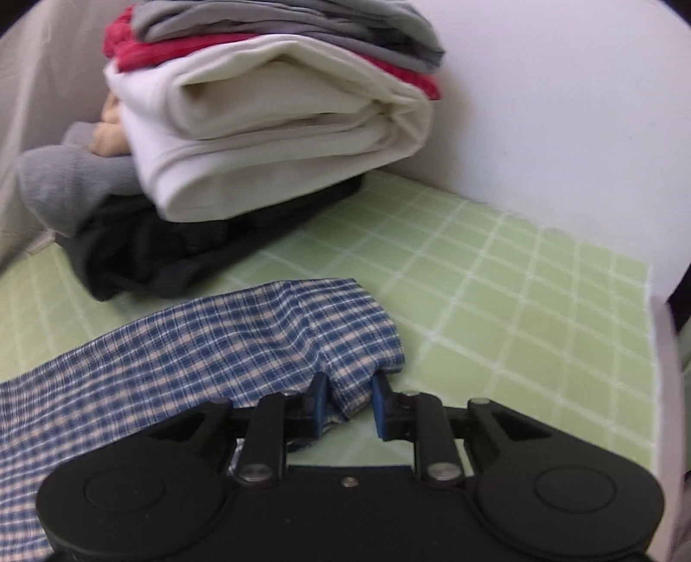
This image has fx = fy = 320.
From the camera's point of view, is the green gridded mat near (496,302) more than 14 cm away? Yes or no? Yes
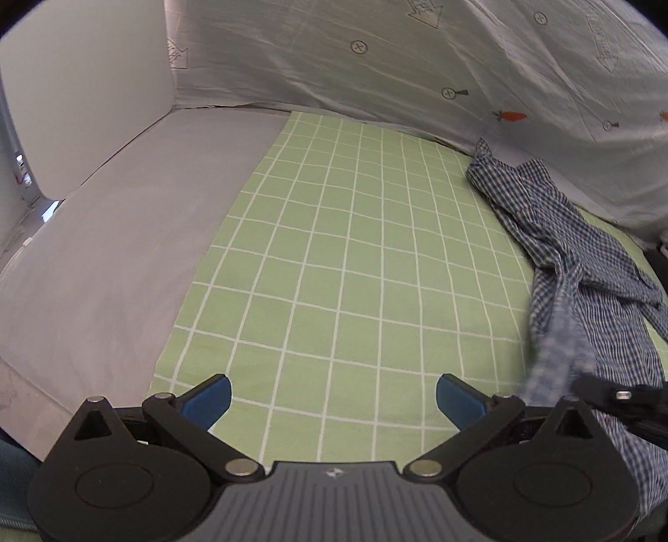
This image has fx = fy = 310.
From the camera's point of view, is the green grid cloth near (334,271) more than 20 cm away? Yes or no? Yes
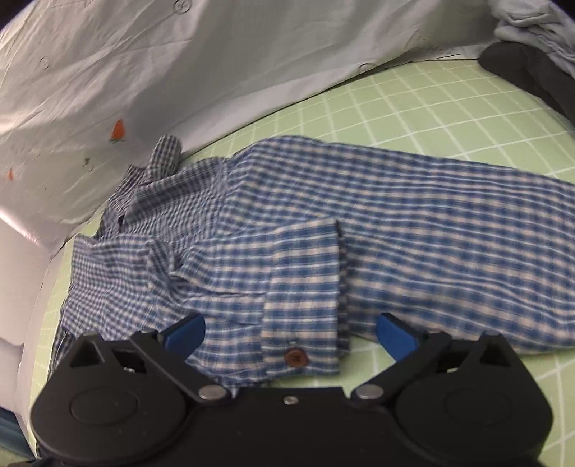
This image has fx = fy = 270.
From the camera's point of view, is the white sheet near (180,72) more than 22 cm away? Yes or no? Yes
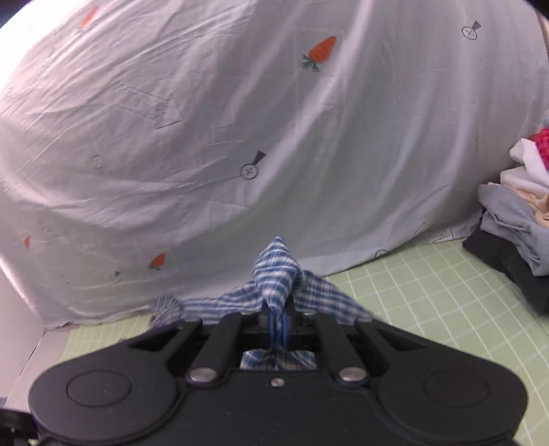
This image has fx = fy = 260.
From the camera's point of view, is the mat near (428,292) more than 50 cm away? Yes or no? No
